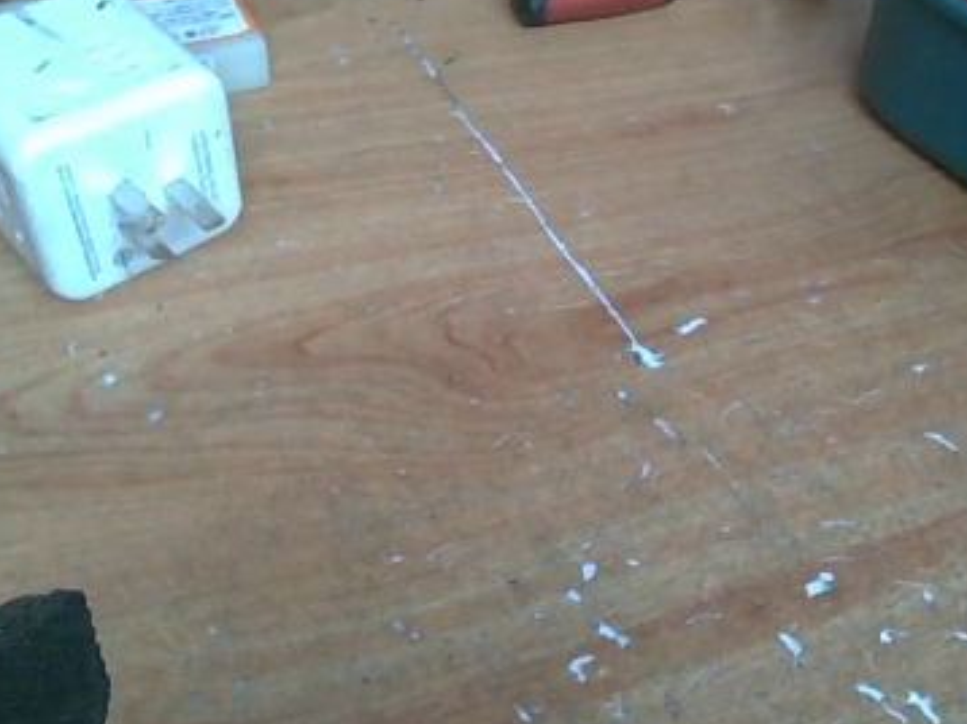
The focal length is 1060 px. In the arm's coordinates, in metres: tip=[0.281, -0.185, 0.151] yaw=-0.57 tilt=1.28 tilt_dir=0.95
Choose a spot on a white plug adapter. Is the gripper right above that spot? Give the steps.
White plug adapter: pixel (87, 131)
Where the gripper would land: below the picture
Error right in the picture: about -0.116 m
Error up in the picture: about 0.161 m
Picture right, in the arm's axes = (cos(yaw), sin(yaw)) = (cos(-0.57), sin(-0.57)) = (0.842, -0.540)
Picture up, in the arm's axes = (-sin(yaw), cos(yaw)) = (0.540, 0.842)
Move = error right * picture right + error up * picture up = -0.116 * (0.842, -0.540) + 0.161 * (0.540, 0.842) = (-0.011, 0.198) m
New position = tip + move = (0.281, -0.185) + (-0.011, 0.198) = (0.270, 0.013) m
Length of the move = sqrt((-0.011)^2 + 0.198^2) = 0.198 m
Lined up (within 0.02 m)? 0.198 >= 0.02, so no
